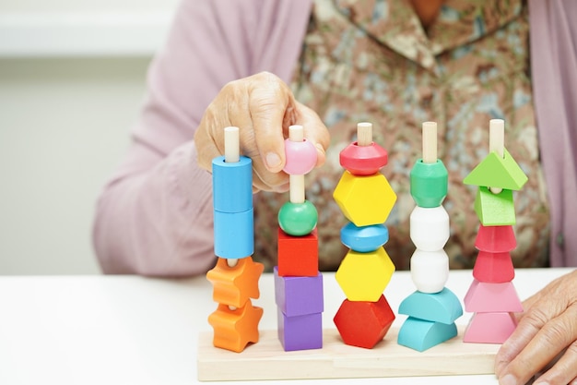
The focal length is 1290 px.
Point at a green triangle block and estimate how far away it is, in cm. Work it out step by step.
Position in the image: (498, 173)
Edge pixels: (469, 173), (526, 175)
Size in the image = √((526 − 469)² + (175 − 173)²) = 57 px
True size ≈ 4.1 cm
Depth = focal length × true size ÷ size in the image = 1290 × 4.1 ÷ 57 = 92.8 cm
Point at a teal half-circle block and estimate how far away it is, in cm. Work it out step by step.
Position in the image: (432, 306)
Edge pixels: (399, 306), (462, 307)
Size in the image = √((462 − 399)² + (307 − 306)²) = 63 px
True size ≈ 4.6 cm
Depth = focal length × true size ÷ size in the image = 1290 × 4.6 ÷ 63 = 94.2 cm
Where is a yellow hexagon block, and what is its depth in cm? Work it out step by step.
Position in the image: (364, 198)
Edge pixels: (335, 189), (392, 207)
Size in the image = √((392 − 335)² + (207 − 189)²) = 60 px
True size ≈ 4.3 cm
Depth = focal length × true size ÷ size in the image = 1290 × 4.3 ÷ 60 = 92.5 cm
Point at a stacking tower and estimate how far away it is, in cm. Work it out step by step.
Position in the image: (429, 255)
Edge pixels: (426, 349), (429, 122)
Size in the image = √((429 − 426)² + (349 − 122)²) = 227 px
True size ≈ 16.6 cm
Depth = focal length × true size ÷ size in the image = 1290 × 16.6 ÷ 227 = 94.3 cm
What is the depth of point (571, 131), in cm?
120.1
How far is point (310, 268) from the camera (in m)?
0.93
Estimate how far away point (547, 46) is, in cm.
119.4
